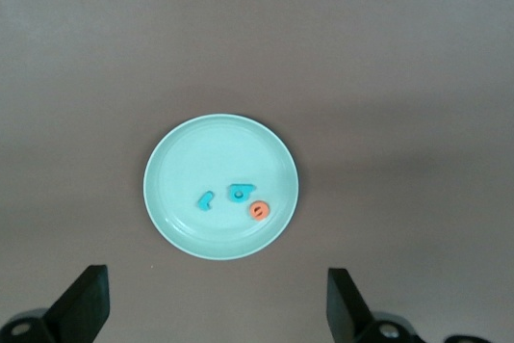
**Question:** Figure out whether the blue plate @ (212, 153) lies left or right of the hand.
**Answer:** left

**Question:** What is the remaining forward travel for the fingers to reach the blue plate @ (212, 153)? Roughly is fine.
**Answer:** around 33 cm

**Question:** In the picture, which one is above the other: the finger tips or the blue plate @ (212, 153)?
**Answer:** the blue plate @ (212, 153)

